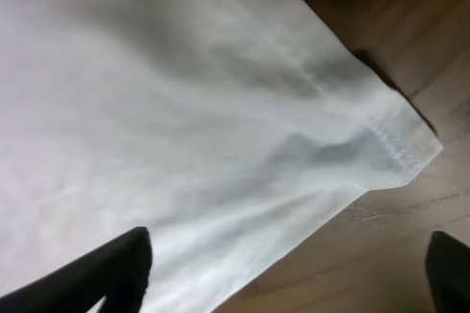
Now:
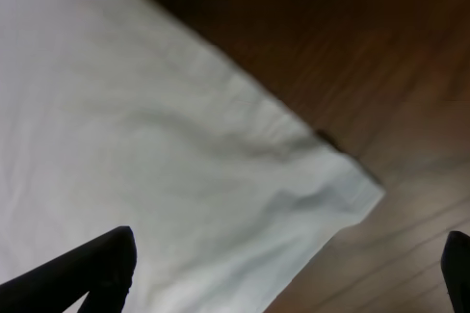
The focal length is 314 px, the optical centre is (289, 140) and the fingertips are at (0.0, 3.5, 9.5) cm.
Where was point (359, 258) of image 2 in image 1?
[387, 225]
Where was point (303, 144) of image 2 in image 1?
[335, 72]
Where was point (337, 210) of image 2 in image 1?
[371, 167]
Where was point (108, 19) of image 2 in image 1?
out of view
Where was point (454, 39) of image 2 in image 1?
out of view
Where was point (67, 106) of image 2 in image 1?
out of view
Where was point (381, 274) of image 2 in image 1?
[411, 245]
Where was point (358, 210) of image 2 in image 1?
[402, 169]
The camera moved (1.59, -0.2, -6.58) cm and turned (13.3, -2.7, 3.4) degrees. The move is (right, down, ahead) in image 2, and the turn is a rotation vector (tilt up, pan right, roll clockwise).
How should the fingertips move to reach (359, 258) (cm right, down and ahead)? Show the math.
In image 1: (387, 225)
Lens distortion: small
With the camera's turn undone = (387, 225) rotated by (-13.3, 2.7, -3.4) degrees = (422, 305)
Parallax in x = 422 - 359 = 63 px
Pixels from centre = 422 - 289 = 133 px
Depth = (focal length * move right - pixels from centre * move ahead) / parallax = (314 * 1.59 - 133 * (-6.58)) / 63 = (499.26 - (-875.14)) / 63 = 1374.4 / 63 = 21.8 cm
Right of the camera = (x - centre x) * depth / focal length = (359 - 289) * 21.8 / 314 = 4.9 cm
Down from the camera = (y - centre y) * depth / focal length = (258 - 140) * 21.8 / 314 = 8.2 cm
From the fingertips = (right, down, depth) - fingertips = (4.9, 8.2, 21.8) - (0.0, 3.5, 9.5) = (4.9, 4.7, 12.3) cm
Between the fingers? no
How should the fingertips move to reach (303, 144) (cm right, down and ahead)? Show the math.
In image 1: (335, 72)
Lens distortion: small
With the camera's turn undone = (335, 72) rotated by (-13.3, 2.7, -3.4) degrees = (347, 143)
Parallax in x = 347 - 303 = 44 px
Pixels from centre = 347 - 289 = 58 px
Depth = (focal length * move right - pixels from centre * move ahead) / parallax = (314 * 1.59 - 58 * (-6.58)) / 44 = (499.26 - (-381.64)) / 44 = 880.9 / 44 = 20.0 cm
Right of the camera = (x - centre x) * depth / focal length = (303 - 289) * 20.0 / 314 = 0.9 cm
Down from the camera = (y - centre y) * depth / focal length = (144 - 140) * 20.0 / 314 = 0.3 cm
From the fingertips = (right, down, depth) - fingertips = (0.9, 0.3, 20.0) - (0.0, 3.5, 9.5) = (0.9, -3.2, 10.5) cm
Between the fingers? no
